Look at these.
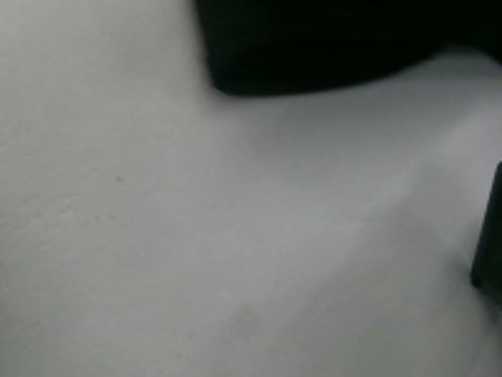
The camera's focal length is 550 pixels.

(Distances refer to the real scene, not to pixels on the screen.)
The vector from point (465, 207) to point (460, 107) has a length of 2.3 centimeters.
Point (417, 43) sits 12.3 centimeters from the camera.
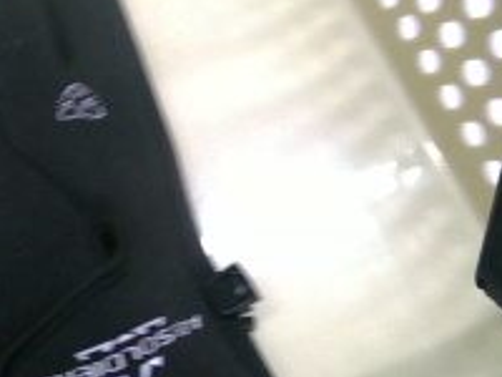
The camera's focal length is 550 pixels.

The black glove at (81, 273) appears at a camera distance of 15.1 centimeters.
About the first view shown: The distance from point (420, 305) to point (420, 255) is 1.0 centimeters.
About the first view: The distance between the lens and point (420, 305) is 10.1 centimeters.
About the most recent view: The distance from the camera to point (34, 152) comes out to 15.9 centimeters.
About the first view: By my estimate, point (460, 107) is 12.1 centimeters from the camera.
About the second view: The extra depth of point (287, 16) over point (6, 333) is 7.7 centimeters.
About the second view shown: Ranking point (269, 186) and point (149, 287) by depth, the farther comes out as point (269, 186).
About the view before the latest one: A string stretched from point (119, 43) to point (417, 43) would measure 6.4 centimeters.
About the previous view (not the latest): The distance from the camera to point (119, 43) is 11.6 centimeters.
